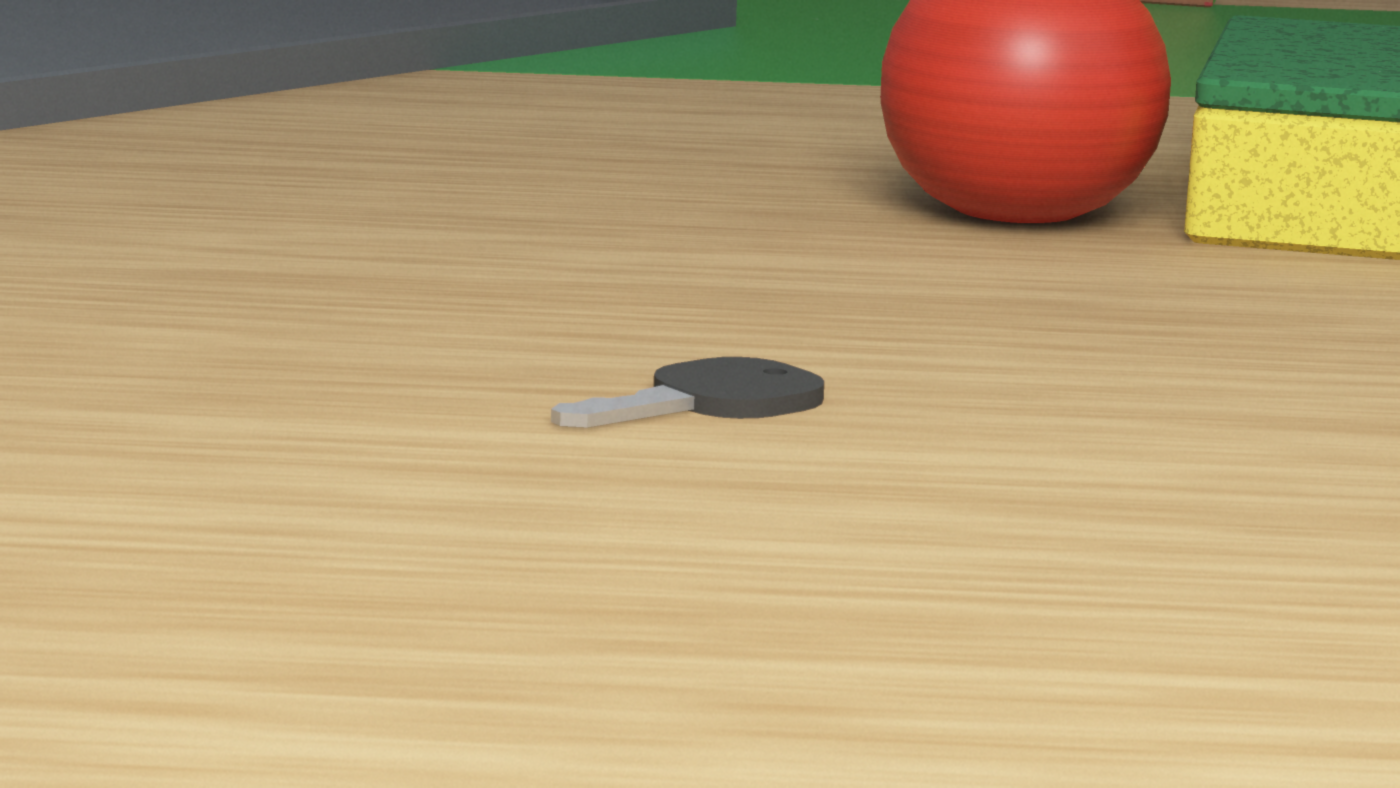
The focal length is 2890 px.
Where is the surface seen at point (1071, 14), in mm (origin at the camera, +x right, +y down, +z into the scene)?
(74, -76, 579)

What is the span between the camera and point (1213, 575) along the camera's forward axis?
0.384m

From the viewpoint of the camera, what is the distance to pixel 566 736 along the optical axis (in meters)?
0.320

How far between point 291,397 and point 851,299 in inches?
4.86

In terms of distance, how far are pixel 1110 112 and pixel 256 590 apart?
0.269m

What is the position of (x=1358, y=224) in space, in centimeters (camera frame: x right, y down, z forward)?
(13.3, -3.4, 58.4)

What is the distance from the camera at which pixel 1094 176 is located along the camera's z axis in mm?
586

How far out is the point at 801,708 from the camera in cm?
33.1

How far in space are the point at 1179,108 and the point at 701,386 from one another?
34.2cm

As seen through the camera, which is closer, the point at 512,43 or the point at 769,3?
the point at 512,43

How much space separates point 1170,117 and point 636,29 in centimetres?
17.4

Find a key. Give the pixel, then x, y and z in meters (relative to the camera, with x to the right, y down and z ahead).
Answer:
[706, 393], at (0.001, 0.000, 0.452)

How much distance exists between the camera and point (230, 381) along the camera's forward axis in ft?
1.511

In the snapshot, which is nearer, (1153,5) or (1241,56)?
(1241,56)

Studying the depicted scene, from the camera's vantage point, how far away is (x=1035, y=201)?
589 mm

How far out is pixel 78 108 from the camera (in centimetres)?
68.4

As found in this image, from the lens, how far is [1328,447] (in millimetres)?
447

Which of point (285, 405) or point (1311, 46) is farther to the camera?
point (1311, 46)
